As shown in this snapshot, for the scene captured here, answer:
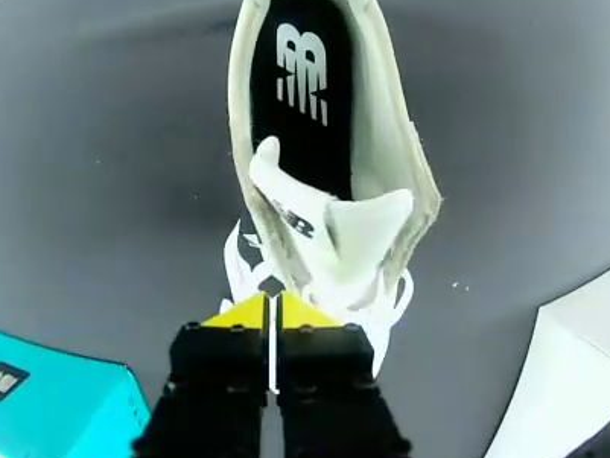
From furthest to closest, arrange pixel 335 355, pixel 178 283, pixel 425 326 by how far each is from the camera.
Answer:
pixel 425 326 → pixel 178 283 → pixel 335 355

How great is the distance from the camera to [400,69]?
204mm

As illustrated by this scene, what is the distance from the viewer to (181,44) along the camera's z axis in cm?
19.0

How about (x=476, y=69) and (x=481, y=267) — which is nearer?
(x=476, y=69)

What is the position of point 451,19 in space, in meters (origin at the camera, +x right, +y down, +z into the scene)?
(0.123, -0.159, 0.196)

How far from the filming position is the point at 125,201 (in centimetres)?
21.3

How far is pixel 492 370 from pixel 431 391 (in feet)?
0.240

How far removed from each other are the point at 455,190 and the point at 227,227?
17.3 cm

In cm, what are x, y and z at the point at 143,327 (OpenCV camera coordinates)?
(-13.2, 8.8, 23.8)

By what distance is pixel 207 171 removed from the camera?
0.212 m

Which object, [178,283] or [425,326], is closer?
[178,283]

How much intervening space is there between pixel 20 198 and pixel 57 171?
0.059 metres

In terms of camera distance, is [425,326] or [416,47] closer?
[416,47]

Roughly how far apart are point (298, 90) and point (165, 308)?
0.626 feet

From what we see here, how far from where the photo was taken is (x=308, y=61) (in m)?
0.164

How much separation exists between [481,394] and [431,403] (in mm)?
67

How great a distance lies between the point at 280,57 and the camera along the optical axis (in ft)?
0.523

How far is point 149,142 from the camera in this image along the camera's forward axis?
0.205m

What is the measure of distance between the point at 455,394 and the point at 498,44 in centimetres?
33.1

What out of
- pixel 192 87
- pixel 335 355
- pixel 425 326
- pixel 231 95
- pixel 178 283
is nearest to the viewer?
pixel 335 355

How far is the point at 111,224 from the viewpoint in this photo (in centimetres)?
21.6

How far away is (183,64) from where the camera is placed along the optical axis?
7.61 inches

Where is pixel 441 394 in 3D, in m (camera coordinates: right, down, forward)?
(0.142, 0.172, 0.275)
